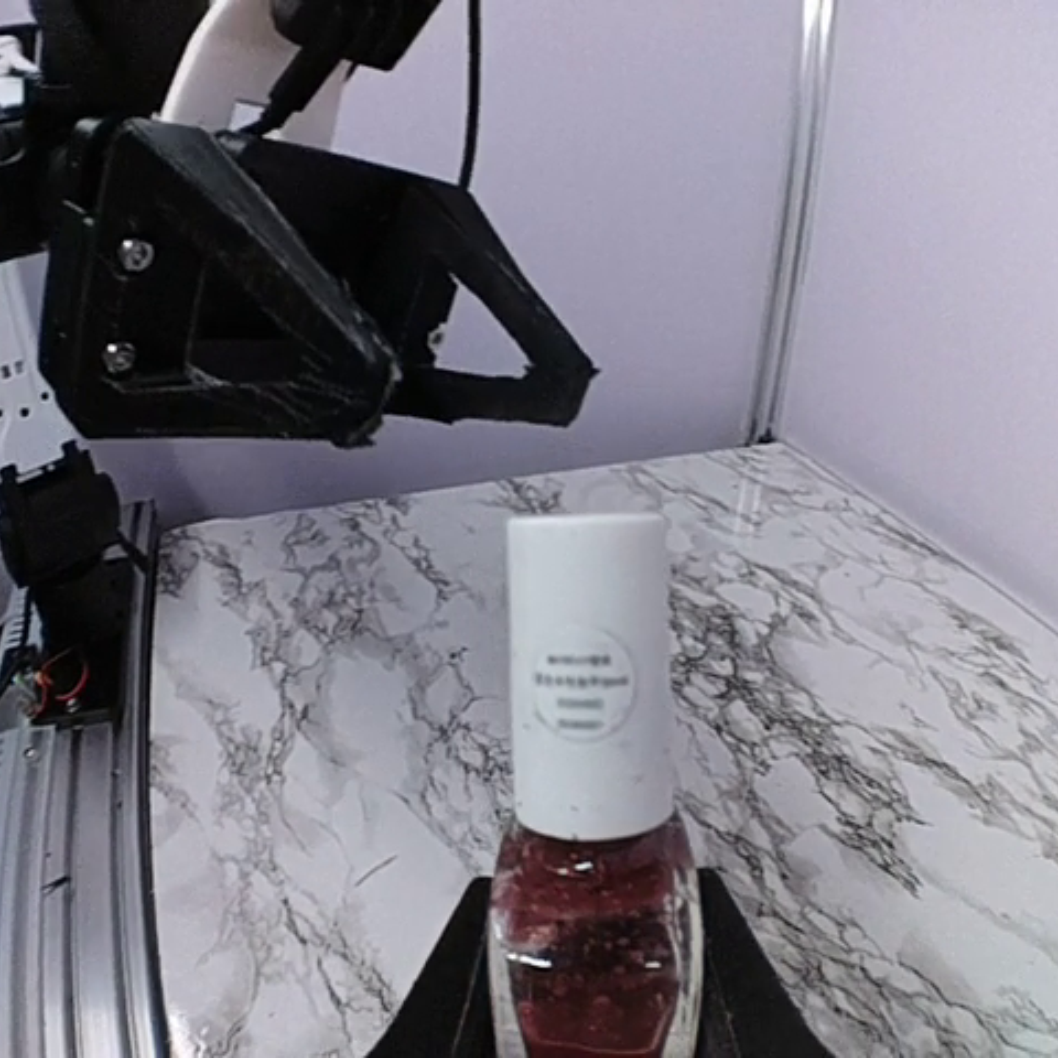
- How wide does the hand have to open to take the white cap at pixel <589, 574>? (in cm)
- 1.4 cm
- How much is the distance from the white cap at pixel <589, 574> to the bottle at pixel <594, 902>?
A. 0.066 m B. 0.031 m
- B
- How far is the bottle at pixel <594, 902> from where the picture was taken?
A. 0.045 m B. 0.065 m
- B
